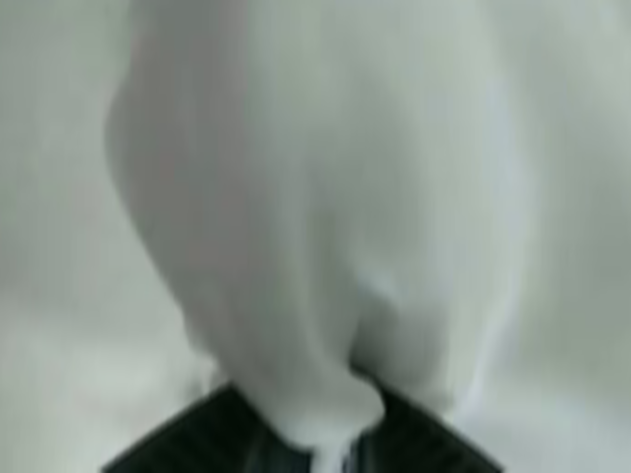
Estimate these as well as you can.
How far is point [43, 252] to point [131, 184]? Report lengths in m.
0.018 m
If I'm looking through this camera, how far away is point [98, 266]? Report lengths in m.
0.111 m
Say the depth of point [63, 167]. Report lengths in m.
0.103 m
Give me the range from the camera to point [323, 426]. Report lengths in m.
0.116 m
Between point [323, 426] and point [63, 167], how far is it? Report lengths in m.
0.049 m
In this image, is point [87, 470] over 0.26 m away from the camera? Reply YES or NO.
NO
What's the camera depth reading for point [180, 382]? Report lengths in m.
0.117 m
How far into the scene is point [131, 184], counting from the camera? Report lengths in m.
0.103 m
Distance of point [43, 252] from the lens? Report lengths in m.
0.112 m
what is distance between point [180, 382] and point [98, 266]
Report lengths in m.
0.020 m
